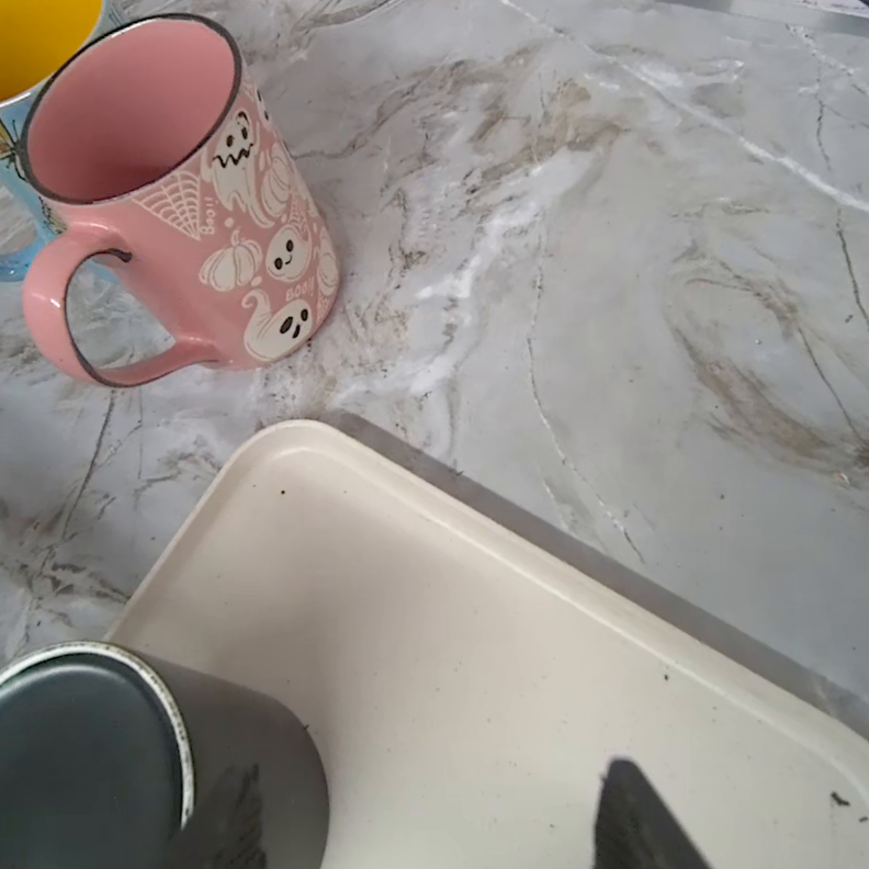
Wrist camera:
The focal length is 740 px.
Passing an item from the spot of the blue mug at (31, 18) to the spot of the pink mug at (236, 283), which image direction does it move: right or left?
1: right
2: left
1
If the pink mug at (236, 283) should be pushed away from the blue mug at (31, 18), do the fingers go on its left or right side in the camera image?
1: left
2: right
1
